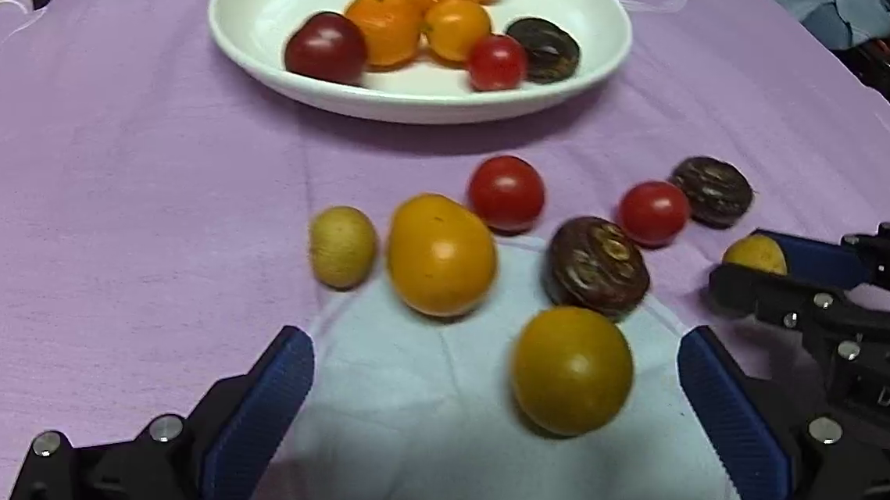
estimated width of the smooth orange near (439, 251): 3.7 centimeters
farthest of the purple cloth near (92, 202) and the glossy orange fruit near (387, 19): the glossy orange fruit
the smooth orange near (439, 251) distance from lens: 14.8 centimeters
